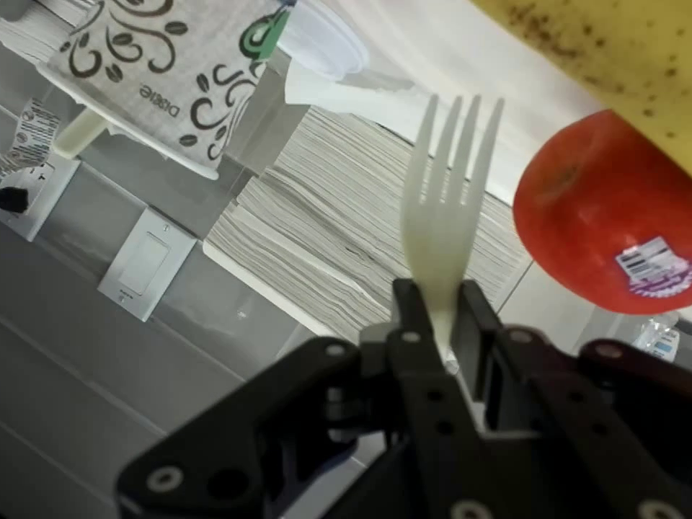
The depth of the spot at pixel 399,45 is 0.235 m.
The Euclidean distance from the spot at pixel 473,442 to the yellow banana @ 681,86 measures 0.094 m.
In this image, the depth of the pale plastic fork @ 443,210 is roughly 0.167 m.
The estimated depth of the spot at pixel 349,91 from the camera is 0.372 m.
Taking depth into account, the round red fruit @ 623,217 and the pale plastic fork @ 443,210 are 0.057 m apart.
